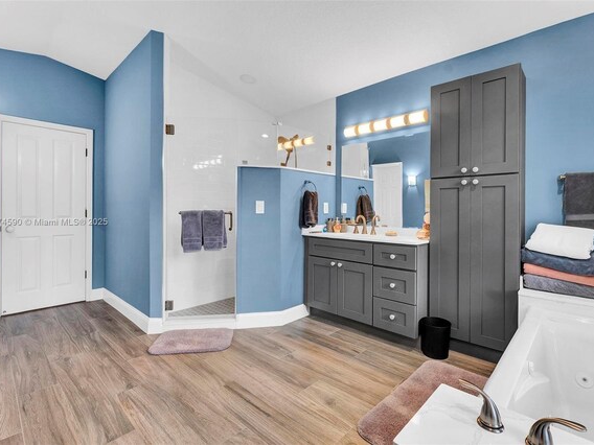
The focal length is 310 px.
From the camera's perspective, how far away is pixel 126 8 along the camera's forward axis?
8.58 feet

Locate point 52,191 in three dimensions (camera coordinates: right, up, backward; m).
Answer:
(-2.85, 0.36, -3.73)

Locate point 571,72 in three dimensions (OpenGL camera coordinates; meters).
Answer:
(2.03, 1.11, -2.21)

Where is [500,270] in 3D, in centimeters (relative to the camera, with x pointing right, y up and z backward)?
(151, -35, -224)

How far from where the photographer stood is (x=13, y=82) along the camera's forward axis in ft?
11.3

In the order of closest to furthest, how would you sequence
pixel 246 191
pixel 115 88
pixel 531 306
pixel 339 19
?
pixel 531 306, pixel 339 19, pixel 246 191, pixel 115 88

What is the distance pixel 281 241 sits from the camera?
3.12 meters

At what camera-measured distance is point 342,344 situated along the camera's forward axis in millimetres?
2666

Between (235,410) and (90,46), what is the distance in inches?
147

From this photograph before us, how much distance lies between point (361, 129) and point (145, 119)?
7.21 feet

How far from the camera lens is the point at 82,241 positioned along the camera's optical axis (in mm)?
3935

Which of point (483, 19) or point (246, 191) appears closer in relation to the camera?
point (483, 19)

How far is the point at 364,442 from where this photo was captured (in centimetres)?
153

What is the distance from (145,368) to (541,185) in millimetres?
3286

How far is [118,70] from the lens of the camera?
364cm

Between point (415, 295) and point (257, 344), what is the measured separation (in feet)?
4.59

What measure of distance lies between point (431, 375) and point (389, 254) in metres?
0.95

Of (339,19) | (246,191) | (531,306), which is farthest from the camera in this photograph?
(246,191)

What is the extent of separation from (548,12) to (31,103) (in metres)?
4.97

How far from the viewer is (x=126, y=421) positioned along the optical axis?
1.72 meters

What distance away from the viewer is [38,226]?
12.0 ft

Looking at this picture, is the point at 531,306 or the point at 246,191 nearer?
the point at 531,306

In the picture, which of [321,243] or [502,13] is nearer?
[502,13]
